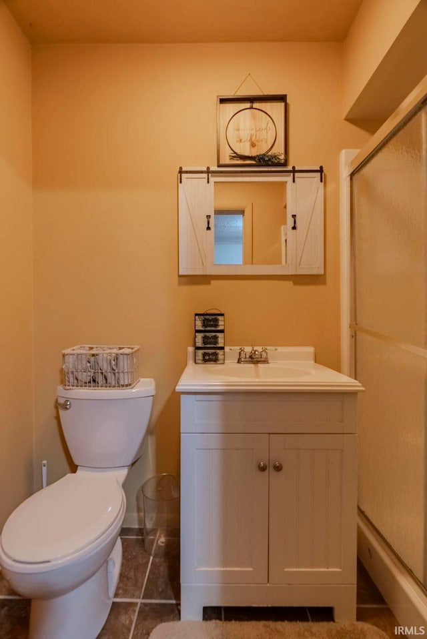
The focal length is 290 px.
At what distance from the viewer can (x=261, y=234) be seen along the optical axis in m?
1.49

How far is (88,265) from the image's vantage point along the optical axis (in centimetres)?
153

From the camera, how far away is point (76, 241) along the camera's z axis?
152 cm

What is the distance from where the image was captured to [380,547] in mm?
1197

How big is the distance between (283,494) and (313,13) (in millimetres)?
2041

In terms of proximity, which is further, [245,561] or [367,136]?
[367,136]

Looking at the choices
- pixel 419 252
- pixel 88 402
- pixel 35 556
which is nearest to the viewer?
pixel 35 556

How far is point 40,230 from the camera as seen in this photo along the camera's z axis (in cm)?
152

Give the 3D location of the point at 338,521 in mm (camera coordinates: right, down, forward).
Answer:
(438, 709, 1032)

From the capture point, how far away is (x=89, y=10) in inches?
52.4

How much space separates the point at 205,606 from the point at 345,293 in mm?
1433

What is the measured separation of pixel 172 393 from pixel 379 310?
3.46 feet

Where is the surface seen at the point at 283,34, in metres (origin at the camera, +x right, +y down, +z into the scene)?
(0.34, -1.40, 1.44)

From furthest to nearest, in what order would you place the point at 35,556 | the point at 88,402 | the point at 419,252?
the point at 88,402
the point at 419,252
the point at 35,556

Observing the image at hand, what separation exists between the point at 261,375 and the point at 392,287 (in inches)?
25.9

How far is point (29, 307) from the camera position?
4.96 ft

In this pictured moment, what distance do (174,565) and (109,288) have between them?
131 centimetres

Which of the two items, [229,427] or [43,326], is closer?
[229,427]

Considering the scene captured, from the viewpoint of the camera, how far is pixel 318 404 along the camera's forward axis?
104 centimetres

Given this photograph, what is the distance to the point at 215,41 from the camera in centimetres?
147

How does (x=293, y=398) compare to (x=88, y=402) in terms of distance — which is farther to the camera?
(x=88, y=402)

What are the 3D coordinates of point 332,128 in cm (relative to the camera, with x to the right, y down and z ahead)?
(61, -97, 150)

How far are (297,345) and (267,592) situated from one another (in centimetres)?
99
